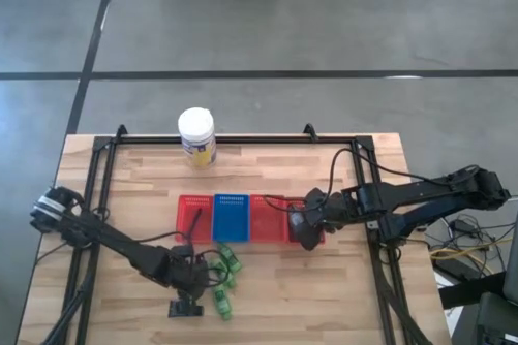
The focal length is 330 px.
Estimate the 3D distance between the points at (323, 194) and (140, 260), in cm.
47.6
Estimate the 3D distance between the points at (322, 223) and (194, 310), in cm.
39.8
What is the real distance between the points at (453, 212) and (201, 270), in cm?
63.3
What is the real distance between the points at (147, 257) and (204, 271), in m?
0.189
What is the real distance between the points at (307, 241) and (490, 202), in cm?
38.3
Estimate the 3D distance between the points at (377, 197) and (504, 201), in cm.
27.3
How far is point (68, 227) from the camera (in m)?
0.659
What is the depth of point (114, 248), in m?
0.699
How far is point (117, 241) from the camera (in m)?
0.704
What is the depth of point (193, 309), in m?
0.859
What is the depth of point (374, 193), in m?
0.701
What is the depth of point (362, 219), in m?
0.710
